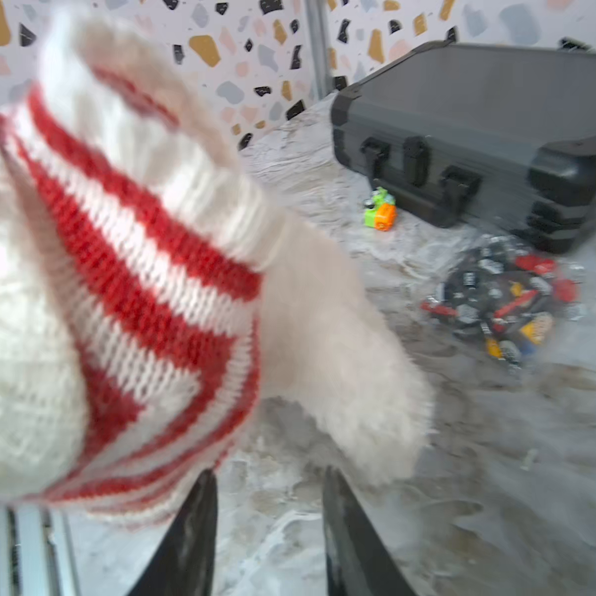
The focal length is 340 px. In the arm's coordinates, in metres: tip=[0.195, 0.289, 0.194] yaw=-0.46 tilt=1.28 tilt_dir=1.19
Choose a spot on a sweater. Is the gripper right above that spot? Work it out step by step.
Sweater: at (136, 268)
Spot straight below the gripper: (341, 585)
Gap right in the image ≈ -0.010 m
Gap up in the image ≈ 0.021 m
Image right, in the arm's axes = (cos(yaw), sin(yaw)) = (cos(-0.46), sin(-0.46)) = (0.896, -0.444)
Image up, in the arm's axes = (-sin(yaw), cos(yaw)) = (0.444, 0.896)
Move = gap right × image right + gap up × image up = -0.010 × (0.896, -0.444) + 0.021 × (0.444, 0.896) = (0.000, 0.023) m
Target = tip + move = (0.195, 0.289) + (0.000, 0.023) = (0.195, 0.312) m
Distance to move = √(0.000² + 0.023²) = 0.023 m
Lined up (within 0.02 m)? 0.023 ≥ 0.02, so no
